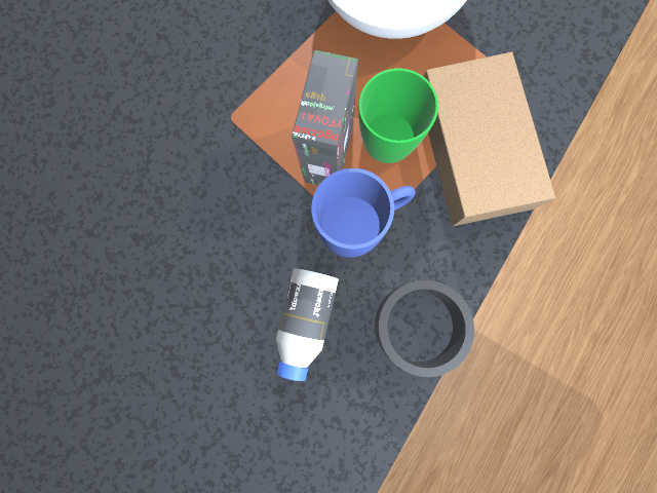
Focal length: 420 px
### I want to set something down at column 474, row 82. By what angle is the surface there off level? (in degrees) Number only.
0

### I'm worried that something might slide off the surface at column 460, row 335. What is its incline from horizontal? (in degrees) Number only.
89

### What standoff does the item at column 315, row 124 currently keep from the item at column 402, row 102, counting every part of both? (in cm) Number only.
0.6

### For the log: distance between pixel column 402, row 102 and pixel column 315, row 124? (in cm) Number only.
15.4

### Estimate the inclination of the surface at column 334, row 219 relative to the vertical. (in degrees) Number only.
90

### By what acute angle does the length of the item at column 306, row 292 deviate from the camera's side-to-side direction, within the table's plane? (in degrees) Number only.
77

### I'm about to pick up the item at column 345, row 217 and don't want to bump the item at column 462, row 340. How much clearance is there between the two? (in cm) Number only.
4.8

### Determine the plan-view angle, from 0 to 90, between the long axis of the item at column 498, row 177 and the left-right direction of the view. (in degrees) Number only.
78

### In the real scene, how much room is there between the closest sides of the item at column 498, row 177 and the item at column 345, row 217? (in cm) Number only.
4.3

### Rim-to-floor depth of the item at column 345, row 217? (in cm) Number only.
8.3

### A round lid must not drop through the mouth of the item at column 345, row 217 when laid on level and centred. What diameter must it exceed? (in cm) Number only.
6.9

